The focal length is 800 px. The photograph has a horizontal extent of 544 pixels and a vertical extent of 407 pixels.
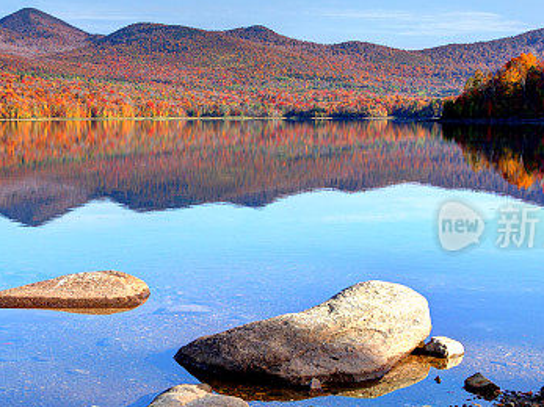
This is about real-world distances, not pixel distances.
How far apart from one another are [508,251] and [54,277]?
14253 mm

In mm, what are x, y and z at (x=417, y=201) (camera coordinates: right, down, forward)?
(6991, -83, 40489)

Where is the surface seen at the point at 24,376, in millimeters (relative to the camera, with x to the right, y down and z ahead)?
(-4098, 2881, 12774)

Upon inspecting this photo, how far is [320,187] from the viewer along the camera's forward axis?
155ft

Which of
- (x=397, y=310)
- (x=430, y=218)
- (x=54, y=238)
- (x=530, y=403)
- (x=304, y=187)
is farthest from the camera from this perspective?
(x=304, y=187)

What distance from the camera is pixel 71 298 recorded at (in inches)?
693

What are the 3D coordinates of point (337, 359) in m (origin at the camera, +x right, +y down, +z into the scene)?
(1.04, 2.54, 13.18)

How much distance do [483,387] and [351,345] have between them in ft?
6.88

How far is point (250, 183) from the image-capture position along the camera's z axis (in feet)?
163

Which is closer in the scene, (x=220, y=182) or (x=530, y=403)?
(x=530, y=403)

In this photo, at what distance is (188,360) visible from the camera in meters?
13.7

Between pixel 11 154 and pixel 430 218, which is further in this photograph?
pixel 11 154

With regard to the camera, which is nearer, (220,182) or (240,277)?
(240,277)

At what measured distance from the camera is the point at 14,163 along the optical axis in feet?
205

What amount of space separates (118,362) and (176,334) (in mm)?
2003

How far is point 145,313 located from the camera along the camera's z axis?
17.1m

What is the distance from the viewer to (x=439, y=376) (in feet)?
44.3

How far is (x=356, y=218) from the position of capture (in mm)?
33730

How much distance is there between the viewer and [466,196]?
1693 inches

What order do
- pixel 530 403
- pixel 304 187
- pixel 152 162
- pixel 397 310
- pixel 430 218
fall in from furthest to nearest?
pixel 152 162 > pixel 304 187 > pixel 430 218 > pixel 397 310 > pixel 530 403

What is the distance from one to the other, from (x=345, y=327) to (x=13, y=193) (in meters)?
31.7

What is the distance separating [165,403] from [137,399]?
1.28m

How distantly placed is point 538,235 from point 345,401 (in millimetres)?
19063
